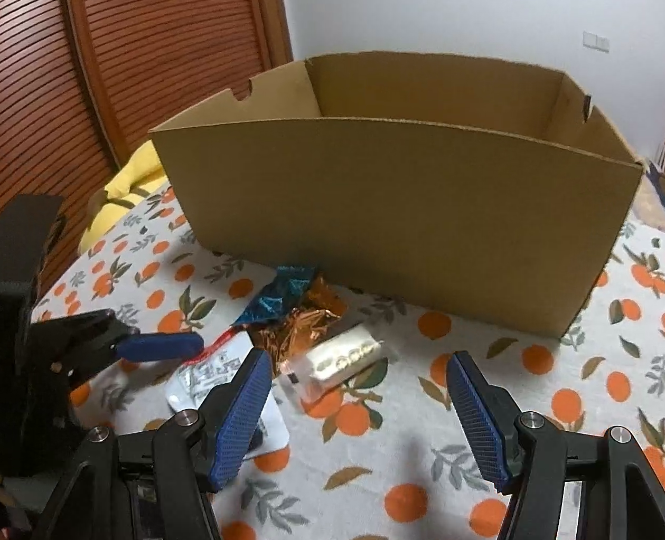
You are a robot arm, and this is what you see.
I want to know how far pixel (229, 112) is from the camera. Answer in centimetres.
26.7 cm
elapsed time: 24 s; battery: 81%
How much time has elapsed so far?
24 seconds have elapsed so far.
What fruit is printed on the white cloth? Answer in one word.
Oranges
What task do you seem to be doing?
I seem to be picking up small wrapped items, perhaps to put them in the box.
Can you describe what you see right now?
I see my black gripper with blue pads open over a few small wrapped packets, with a large open box behind them on a cloth printed with oranges.
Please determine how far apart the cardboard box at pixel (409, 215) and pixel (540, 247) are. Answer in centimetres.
6.6 cm
